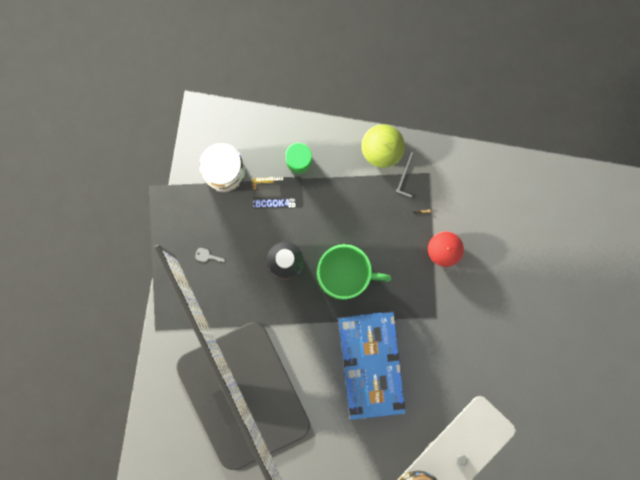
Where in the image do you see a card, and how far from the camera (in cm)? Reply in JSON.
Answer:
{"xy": [277, 192], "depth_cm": 299.6}

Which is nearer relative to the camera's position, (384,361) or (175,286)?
(175,286)

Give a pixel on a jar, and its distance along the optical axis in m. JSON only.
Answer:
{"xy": [222, 167], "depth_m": 2.870}

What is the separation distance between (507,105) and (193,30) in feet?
2.336

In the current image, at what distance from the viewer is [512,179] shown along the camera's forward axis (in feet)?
9.854

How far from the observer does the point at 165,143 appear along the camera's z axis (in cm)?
376.4

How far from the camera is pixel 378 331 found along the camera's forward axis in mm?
2920

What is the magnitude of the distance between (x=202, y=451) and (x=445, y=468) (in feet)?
1.461

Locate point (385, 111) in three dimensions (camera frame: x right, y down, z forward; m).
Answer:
(0.144, -0.283, 3.773)

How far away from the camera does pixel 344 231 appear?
9.821 ft

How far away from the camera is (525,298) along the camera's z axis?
9.815 feet

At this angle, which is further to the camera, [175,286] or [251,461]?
[251,461]

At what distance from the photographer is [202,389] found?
9.728ft

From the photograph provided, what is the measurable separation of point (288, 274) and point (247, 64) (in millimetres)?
1016

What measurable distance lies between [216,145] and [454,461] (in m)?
0.656

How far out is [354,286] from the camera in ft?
9.790

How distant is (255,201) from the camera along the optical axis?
2.994 metres

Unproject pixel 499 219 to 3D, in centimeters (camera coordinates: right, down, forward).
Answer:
(31.4, -3.6, 299.9)

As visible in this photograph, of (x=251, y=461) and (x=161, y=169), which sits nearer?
(x=251, y=461)
